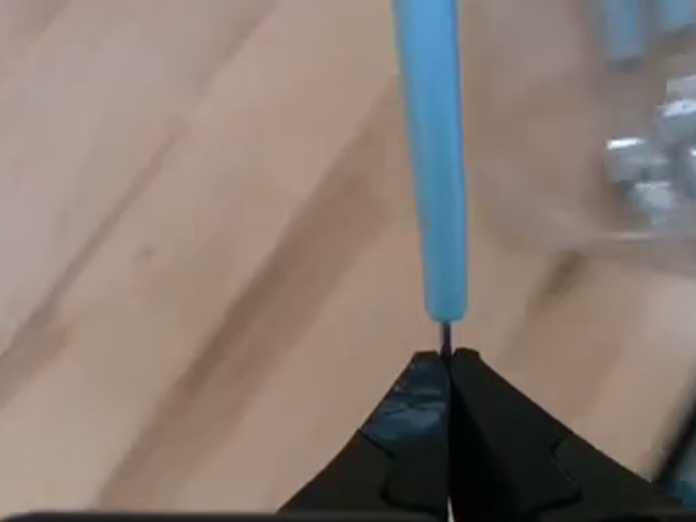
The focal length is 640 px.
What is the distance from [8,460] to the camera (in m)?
0.19

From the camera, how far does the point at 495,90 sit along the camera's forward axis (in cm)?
24.0

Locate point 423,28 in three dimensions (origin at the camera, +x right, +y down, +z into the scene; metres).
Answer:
(0.011, -0.035, 0.095)

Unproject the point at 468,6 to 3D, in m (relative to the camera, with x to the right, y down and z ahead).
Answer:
(0.045, -0.095, 0.237)

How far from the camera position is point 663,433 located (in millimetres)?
266

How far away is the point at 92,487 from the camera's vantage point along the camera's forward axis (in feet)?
0.65

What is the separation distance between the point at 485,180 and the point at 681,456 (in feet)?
0.50

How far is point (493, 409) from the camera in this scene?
0.261ft

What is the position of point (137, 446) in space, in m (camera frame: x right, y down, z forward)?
(-0.067, 0.059, 0.203)

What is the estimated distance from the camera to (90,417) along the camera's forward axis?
19.8 centimetres

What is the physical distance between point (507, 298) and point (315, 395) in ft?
0.27

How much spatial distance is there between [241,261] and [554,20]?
0.507ft

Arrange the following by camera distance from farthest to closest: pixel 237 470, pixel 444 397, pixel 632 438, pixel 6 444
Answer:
1. pixel 632 438
2. pixel 237 470
3. pixel 6 444
4. pixel 444 397

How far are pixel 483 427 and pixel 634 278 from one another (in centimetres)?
21.4

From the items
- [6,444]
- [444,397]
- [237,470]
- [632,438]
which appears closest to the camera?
[444,397]

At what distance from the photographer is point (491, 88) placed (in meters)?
0.24

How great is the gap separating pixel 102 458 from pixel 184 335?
45 millimetres

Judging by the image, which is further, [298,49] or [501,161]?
[501,161]

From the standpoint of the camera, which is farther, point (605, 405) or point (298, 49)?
point (605, 405)

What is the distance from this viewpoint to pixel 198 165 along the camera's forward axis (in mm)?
208

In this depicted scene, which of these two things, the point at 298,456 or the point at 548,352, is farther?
the point at 548,352

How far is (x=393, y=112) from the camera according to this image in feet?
0.75

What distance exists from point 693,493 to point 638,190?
137 millimetres
